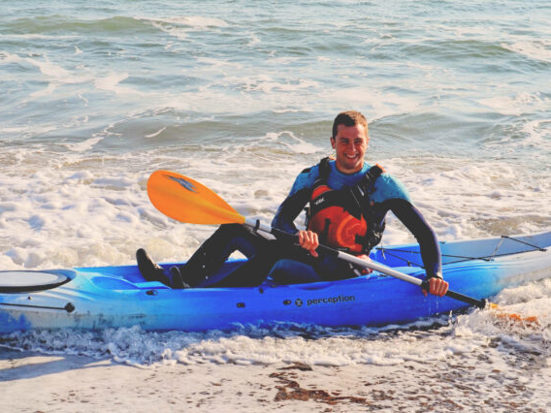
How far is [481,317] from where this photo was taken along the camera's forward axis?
4136mm

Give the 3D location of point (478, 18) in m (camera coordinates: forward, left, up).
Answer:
(13.90, -3.41, 3.15)

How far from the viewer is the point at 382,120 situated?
28.7 feet

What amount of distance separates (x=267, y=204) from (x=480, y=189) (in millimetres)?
1801

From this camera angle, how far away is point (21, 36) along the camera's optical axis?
1281cm

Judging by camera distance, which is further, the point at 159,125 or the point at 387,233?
the point at 159,125

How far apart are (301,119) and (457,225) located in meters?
3.06

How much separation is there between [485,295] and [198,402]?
6.27 ft

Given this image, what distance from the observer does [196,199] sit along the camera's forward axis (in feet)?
13.4

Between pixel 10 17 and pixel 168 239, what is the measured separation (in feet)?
32.2

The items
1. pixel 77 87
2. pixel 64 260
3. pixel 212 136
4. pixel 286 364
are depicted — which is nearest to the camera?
pixel 286 364

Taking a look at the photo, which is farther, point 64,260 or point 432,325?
point 64,260

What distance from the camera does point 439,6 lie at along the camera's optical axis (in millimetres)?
15076

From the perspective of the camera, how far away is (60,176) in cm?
689

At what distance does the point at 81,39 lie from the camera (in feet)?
41.3

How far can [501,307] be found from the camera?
13.9ft

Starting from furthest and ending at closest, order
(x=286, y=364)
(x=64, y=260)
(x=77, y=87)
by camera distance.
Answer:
(x=77, y=87)
(x=64, y=260)
(x=286, y=364)

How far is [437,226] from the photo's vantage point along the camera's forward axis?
601 cm

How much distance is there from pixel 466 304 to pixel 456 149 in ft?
12.4

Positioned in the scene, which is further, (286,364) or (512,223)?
(512,223)

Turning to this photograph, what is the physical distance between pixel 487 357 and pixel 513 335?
0.30 metres

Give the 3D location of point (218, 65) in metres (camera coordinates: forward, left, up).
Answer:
(11.02, 0.76, 1.89)

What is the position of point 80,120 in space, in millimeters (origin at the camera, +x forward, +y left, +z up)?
(8722, 2081, 913)
